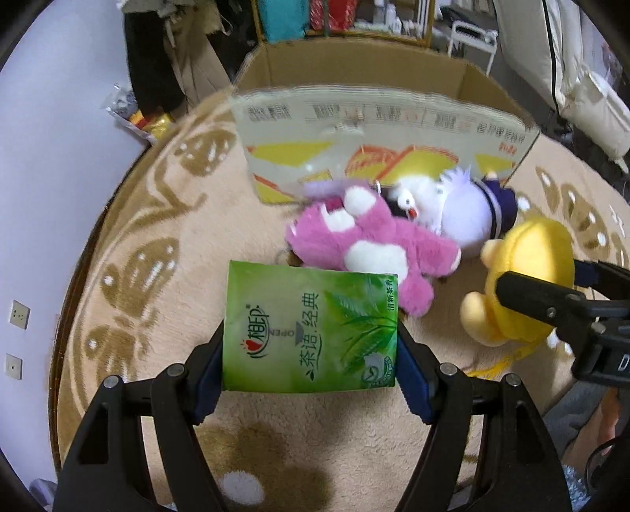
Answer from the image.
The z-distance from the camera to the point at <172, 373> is 0.07 m.
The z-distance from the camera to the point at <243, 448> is 0.13 m.
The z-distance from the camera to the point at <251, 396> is 0.15 m.
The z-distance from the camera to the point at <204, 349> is 0.08 m.
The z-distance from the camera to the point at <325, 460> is 0.13 m.
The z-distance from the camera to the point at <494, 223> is 0.15 m.
